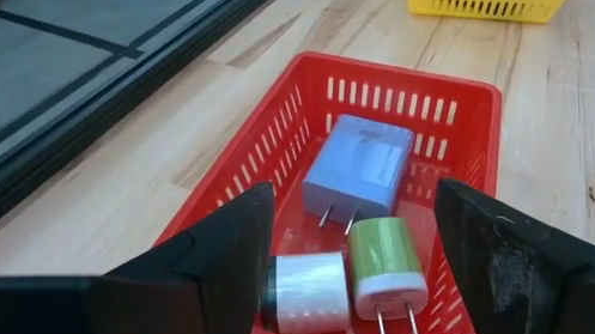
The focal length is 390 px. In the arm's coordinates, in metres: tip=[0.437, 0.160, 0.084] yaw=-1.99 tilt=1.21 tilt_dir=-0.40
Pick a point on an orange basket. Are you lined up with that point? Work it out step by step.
Orange basket: at (447, 108)
Going straight down, the gripper lands at: (357, 306)
Gap right in the image ~ 0.055 m
Gap up in the image ~ 0.098 m
Image right, in the arm's axes = (cos(yaw), sin(yaw)) = (cos(-1.99), sin(-1.99)) = (-0.407, -0.913)
Image up, in the arm's axes = (-sin(yaw), cos(yaw)) = (0.913, -0.407)
Move = gap right * image right + gap up * image up = 0.055 * (-0.407, -0.913) + 0.098 * (0.913, -0.407) = (0.067, -0.090) m
Goal = tip + move = (0.437, 0.160) + (0.067, -0.090) = (0.504, 0.070) m
Distance to move = sqrt(0.067**2 + (-0.090)**2) = 0.112 m
Lined up (within 0.02 m)? 0.112 >= 0.02, so no
